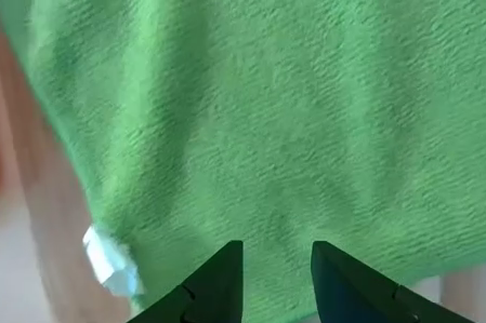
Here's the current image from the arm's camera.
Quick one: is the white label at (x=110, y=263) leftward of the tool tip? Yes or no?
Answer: yes
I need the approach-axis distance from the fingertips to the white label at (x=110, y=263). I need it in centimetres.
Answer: Around 2.5 centimetres to go.
